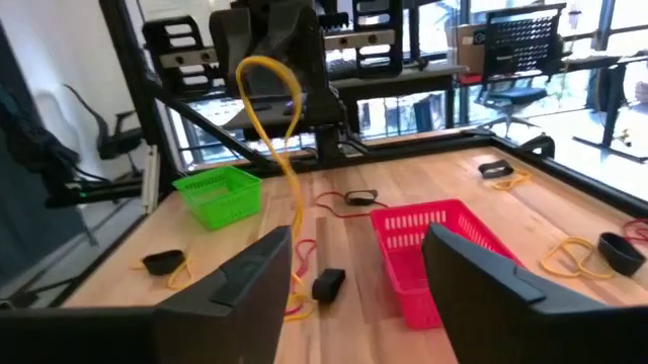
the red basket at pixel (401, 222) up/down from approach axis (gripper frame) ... 0.132 m down
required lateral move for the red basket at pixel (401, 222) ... Right
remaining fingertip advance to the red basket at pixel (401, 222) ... 0.267 m
